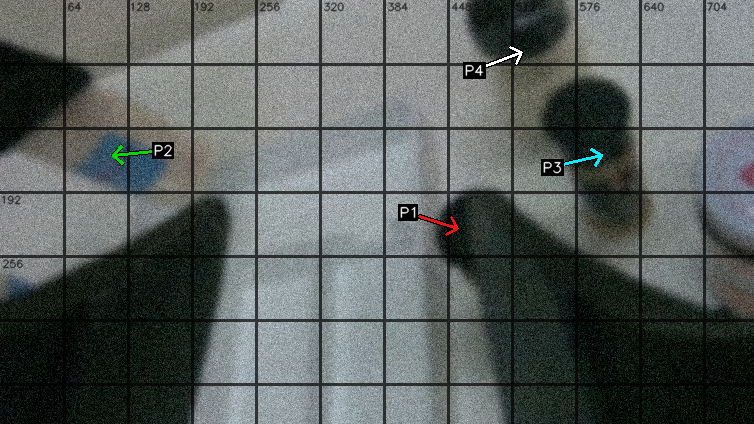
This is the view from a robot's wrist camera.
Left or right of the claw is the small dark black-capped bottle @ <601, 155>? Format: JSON {"answer": "right"}
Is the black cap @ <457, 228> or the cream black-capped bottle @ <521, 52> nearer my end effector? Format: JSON {"answer": "black cap"}
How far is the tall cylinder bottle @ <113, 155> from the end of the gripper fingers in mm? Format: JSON {"answer_mm": 271}
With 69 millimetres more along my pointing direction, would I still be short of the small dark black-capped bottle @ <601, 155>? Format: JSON {"answer": true}
